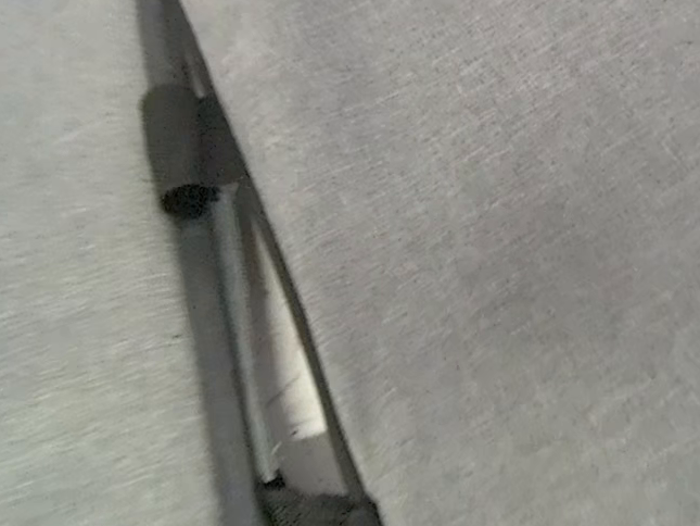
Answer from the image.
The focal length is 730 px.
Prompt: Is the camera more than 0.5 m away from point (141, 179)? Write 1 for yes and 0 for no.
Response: 0

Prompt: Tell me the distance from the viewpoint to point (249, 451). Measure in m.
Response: 0.247 m

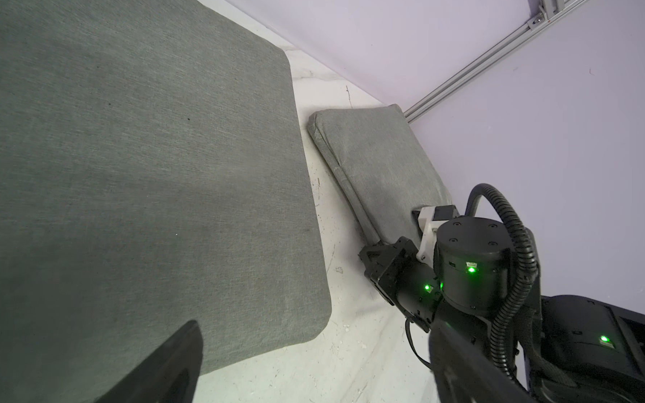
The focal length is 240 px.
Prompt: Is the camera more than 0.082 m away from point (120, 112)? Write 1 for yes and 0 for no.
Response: 1

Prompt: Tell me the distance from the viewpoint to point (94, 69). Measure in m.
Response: 0.181 m

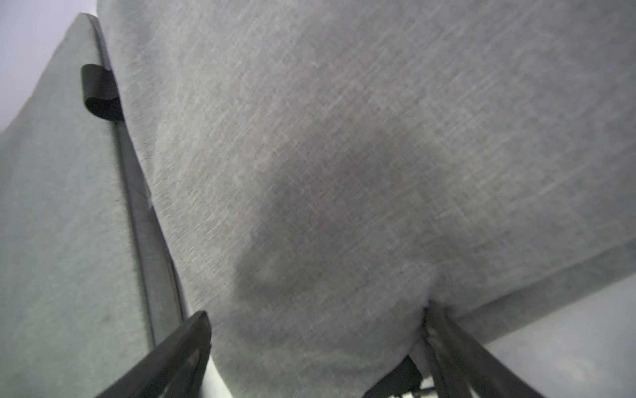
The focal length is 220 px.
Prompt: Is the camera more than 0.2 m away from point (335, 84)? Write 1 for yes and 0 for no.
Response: 0

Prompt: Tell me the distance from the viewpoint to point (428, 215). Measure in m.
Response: 0.086 m

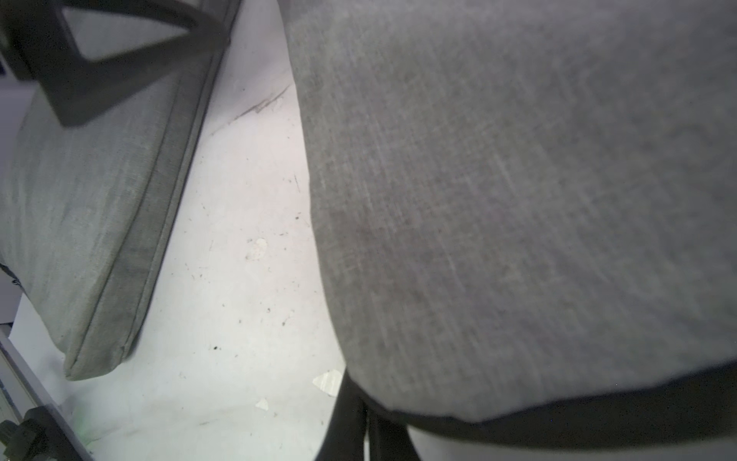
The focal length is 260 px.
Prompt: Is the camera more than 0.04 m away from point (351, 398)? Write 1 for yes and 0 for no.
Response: 1

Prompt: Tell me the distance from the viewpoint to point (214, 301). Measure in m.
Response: 0.177 m

